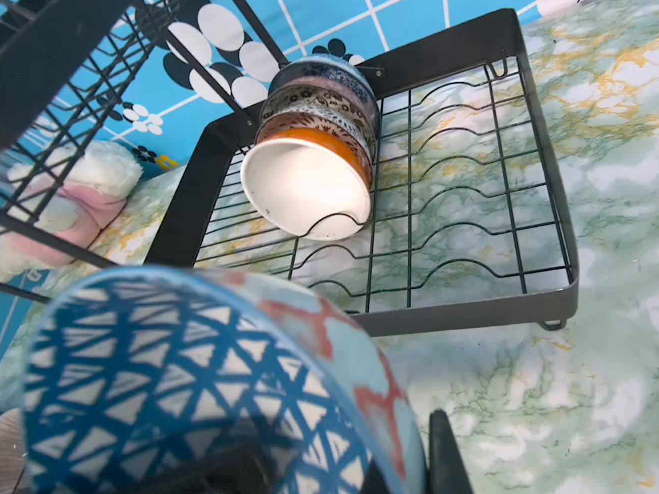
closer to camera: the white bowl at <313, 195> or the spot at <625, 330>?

the spot at <625, 330>

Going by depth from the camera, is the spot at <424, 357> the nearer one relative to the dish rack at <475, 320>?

no

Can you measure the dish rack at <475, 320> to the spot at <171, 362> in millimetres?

about 172mm

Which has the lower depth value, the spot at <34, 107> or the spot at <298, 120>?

the spot at <34, 107>

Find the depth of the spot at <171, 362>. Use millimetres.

about 126mm

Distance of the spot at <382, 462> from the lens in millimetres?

about 61mm

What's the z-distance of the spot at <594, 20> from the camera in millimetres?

about 324mm

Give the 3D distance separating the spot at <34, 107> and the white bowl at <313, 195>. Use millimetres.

about 233mm

